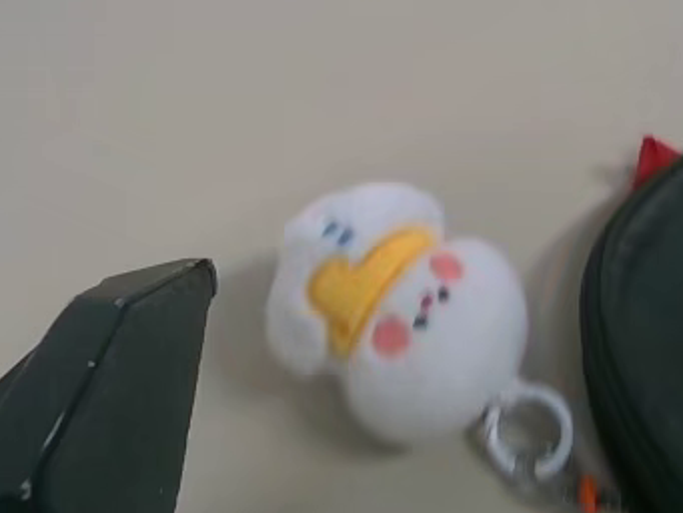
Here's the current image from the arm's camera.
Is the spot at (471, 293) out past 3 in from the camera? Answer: yes
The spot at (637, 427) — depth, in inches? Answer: 7.0
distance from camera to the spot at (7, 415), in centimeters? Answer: 6.7
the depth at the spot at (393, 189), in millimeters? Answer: 209
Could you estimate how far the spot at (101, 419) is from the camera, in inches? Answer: 2.8
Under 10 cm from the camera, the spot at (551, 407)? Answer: no
